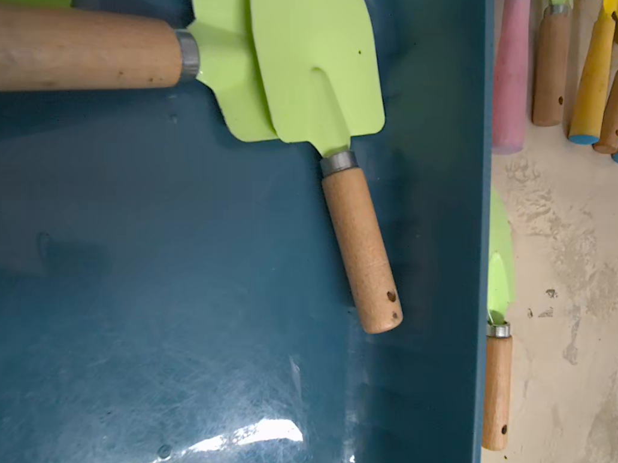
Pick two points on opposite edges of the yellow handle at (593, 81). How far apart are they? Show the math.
Actual span ~ 12.0 cm
Edges: (581, 143), (607, 13)
Apparent span = sqrt((607 - 581)**2 + (143 - 13)**2) = 133 px
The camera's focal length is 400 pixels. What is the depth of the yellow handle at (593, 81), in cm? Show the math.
Distance from the camera = focal length * actual span / apparent span = 400 * 12.0 / 133 = 36.1 cm
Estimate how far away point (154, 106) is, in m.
0.160
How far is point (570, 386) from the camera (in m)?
0.399
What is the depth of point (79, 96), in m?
0.146
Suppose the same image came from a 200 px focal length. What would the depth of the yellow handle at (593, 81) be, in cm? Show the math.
Distance from the camera = focal length * actual span / apparent span = 200 * 12.0 / 133 = 18.0 cm
